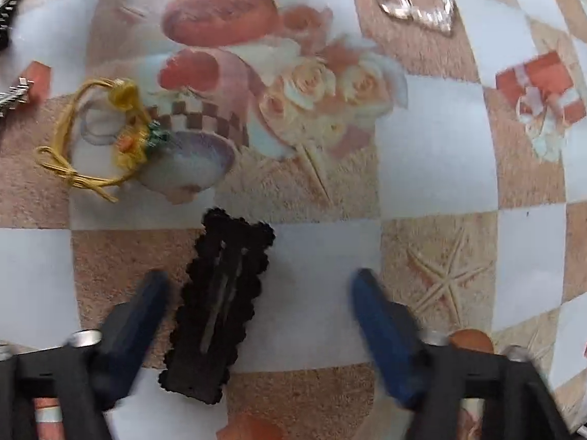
From the image, the width of the black hair clip located at [222, 285] is estimated at 2.8cm.
